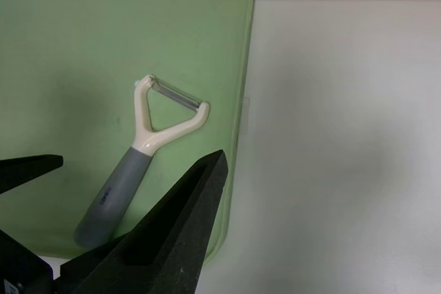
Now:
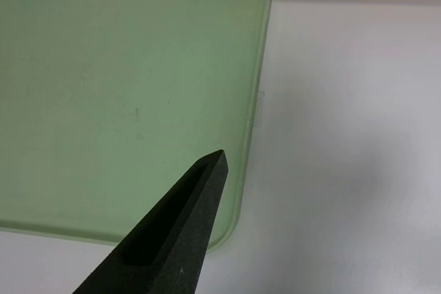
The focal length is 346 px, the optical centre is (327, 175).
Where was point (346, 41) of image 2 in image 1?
[334, 41]
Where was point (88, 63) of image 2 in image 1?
[66, 70]
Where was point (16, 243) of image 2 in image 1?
hidden
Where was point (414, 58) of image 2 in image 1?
[405, 59]
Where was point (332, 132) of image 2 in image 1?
[321, 139]
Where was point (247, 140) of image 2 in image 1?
[233, 149]
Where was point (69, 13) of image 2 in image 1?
[44, 16]
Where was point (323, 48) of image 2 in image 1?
[310, 50]
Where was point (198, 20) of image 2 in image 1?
[179, 22]
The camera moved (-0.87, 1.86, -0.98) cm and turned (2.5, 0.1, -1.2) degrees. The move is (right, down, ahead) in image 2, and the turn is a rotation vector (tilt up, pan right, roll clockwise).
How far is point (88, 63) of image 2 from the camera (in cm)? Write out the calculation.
Match in image 1: (66, 70)
Lens distortion: small
With the camera's turn undone = (66, 70) rotated by (-2.5, -0.1, 1.2) degrees = (70, 81)
Disparity in x = 70 − 88 = -18 px
Pixels from centre = 70 − 327 = -257 px
Depth = (focal length × move right − pixels from centre × move ahead) / disparity = (346 × (-0.87) − (-257) × (-0.98)) / (-18) = (-301.02 − 251.86) / (-18) = -552.88 / (-18) = 30.7 cm
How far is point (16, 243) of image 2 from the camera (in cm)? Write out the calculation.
Match in image 1: hidden, so can't triangulate
Depth ≈ 29.3 cm
